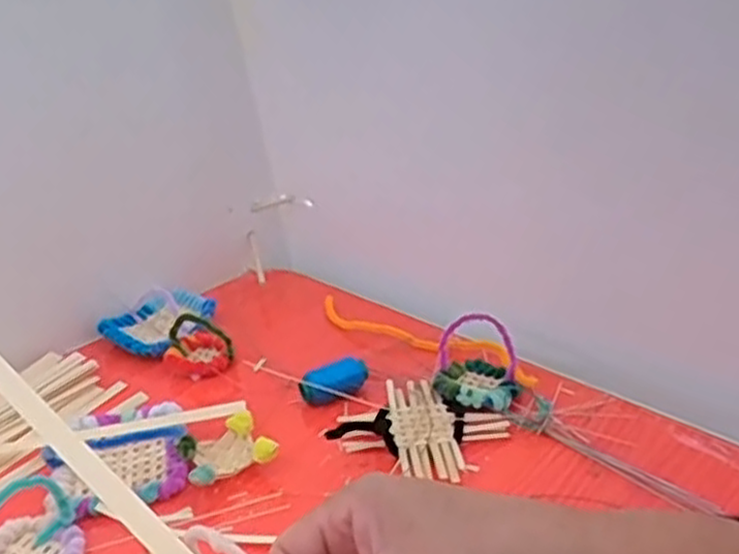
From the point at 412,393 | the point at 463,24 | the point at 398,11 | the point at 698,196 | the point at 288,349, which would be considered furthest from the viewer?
the point at 288,349

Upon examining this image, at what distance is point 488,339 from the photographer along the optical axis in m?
0.66

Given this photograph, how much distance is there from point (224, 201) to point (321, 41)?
0.24 m

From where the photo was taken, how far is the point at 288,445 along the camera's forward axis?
1.854 ft

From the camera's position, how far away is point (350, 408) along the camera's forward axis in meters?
0.58

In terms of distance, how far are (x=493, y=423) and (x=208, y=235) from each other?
388 millimetres

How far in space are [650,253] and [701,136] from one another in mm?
136

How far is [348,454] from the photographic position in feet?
1.80

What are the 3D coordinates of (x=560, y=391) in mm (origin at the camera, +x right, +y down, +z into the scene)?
(154, 92, 609)

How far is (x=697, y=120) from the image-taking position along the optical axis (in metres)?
0.31

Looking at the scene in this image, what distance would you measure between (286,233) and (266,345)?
162mm

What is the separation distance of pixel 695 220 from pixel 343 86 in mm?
346

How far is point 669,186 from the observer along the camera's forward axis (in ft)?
1.23

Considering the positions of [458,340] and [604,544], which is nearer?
[604,544]

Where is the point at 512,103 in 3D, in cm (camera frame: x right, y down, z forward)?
(9.2, -11.2, 48.8)

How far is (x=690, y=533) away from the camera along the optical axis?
0.27 metres

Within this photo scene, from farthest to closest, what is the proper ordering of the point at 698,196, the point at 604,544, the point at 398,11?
1. the point at 398,11
2. the point at 698,196
3. the point at 604,544

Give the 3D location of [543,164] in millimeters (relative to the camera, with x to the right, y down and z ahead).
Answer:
(123, -79, 534)

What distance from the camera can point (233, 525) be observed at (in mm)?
490

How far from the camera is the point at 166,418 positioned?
1.884 feet

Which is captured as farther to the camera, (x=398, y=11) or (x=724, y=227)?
(x=398, y=11)

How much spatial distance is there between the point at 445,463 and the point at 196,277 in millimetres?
404

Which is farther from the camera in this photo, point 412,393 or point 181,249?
point 181,249
